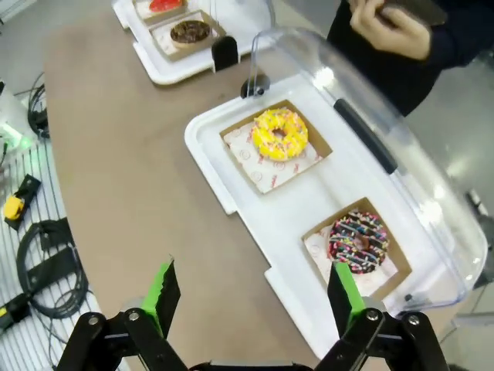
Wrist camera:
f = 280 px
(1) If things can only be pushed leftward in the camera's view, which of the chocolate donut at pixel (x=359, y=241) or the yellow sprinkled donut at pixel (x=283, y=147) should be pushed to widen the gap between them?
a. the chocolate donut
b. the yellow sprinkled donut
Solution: b. the yellow sprinkled donut
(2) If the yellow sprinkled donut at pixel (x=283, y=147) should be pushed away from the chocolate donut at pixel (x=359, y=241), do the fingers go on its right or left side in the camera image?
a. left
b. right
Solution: b. right
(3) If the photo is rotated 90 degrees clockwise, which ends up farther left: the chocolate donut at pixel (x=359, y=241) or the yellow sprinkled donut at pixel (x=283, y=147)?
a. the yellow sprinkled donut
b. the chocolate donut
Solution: b. the chocolate donut
